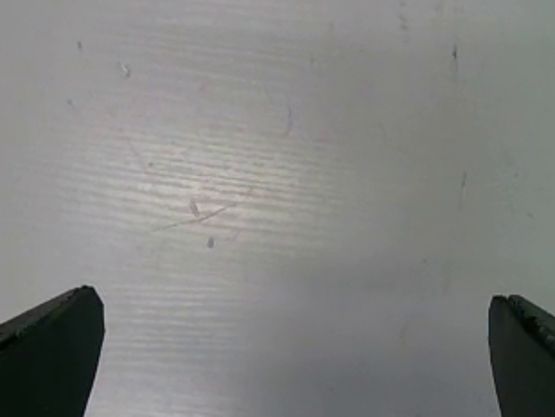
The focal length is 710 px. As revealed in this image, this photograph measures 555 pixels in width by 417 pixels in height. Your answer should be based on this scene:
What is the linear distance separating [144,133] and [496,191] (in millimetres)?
154

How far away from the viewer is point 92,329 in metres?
0.15

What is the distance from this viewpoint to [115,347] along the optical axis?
30.1 centimetres

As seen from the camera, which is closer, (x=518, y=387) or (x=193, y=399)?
(x=518, y=387)

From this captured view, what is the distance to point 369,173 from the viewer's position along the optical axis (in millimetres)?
304

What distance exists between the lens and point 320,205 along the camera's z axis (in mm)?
303

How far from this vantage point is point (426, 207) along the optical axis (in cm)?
30.2

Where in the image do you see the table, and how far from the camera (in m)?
(252, 110), 0.306 m

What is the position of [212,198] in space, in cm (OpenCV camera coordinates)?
(-2.7, -0.4, 30.4)

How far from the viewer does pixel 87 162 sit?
12.02 inches

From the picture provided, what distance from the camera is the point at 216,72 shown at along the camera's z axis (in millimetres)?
307

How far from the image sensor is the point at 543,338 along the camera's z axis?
115 millimetres

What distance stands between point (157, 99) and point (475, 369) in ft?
0.59

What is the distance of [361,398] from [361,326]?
3.1cm

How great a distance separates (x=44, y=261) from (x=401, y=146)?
0.16 metres

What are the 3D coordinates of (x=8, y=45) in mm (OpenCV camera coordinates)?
(-115, -69, 308)
